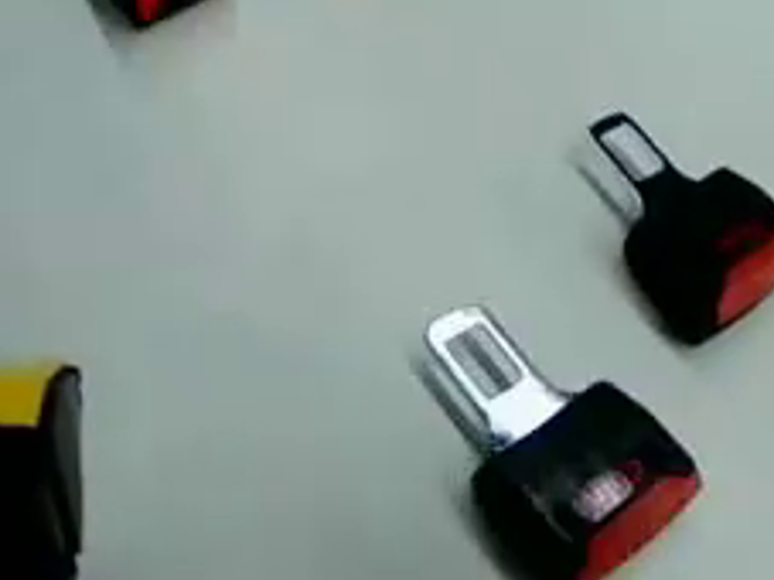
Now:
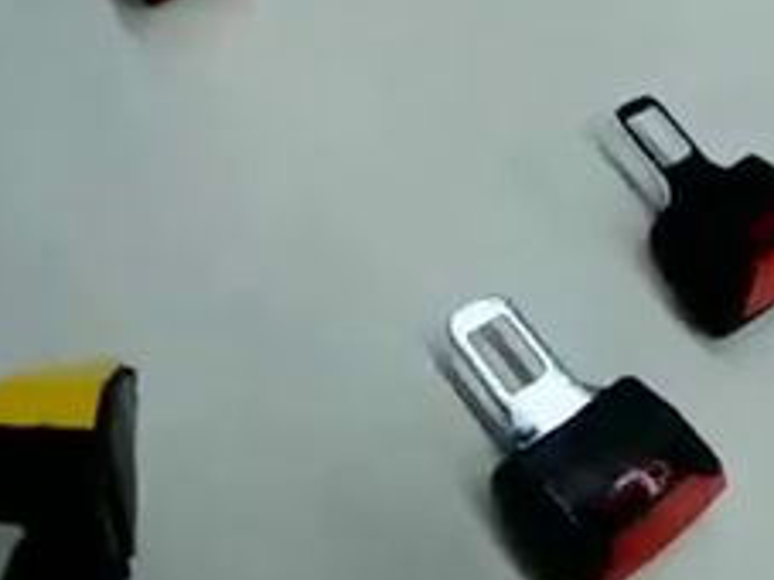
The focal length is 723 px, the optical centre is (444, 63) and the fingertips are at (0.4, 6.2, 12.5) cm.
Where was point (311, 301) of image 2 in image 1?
[294, 313]
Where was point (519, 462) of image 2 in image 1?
[497, 465]
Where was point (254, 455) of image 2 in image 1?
[236, 464]
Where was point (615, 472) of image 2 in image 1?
[590, 473]
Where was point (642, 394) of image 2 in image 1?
[616, 398]
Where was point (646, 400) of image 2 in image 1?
[620, 404]
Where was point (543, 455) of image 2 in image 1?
[520, 458]
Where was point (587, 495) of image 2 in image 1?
[563, 497]
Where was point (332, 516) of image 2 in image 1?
[313, 524]
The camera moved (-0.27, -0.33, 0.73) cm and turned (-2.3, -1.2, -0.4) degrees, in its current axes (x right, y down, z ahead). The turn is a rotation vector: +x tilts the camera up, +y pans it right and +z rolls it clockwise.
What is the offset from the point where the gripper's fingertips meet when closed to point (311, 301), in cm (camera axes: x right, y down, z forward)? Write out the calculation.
Same point in image 1: (294, 313)
Lens distortion: too large to triangulate
Estimated depth ≈ 20.2 cm
Right of the camera ≈ -3.9 cm
Down from the camera ≈ 7.0 cm
From the fingertips = (right, down, depth) - fingertips = (-3.9, 7.0, 20.2) - (0.4, 6.2, 12.5) = (-4.3, 0.8, 7.7) cm
If I closed now, would that point be between the fingertips? no
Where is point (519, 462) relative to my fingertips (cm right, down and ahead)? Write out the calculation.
Same point in image 1: (497, 465)
Lens distortion: noticeable, but triangulation still works here
Without the rotation = (497, 465) rotated by (2.3, 1.2, 0.4) degrees = (508, 429)
Parallax in y = 429 - 462 = -33 px
Pixels from centre = 429 - 63 = 366 px
Depth = (focal length * move down - pixels from centre * move ahead) / parallax = (723 * (-0.33) - 366 * 0.73) / (-33) = (-238.59 - 267.18) / (-33) = -505.77 / (-33) = 15.3 cm
Right of the camera ≈ 1.8 cm
Down from the camera ≈ 9.5 cm
From the fingertips = (right, down, depth) - fingertips = (1.8, 9.5, 15.3) - (0.4, 6.2, 12.5) = (1.4, 3.3, 2.8) cm
If I closed now, would that point be between the fingertips? no
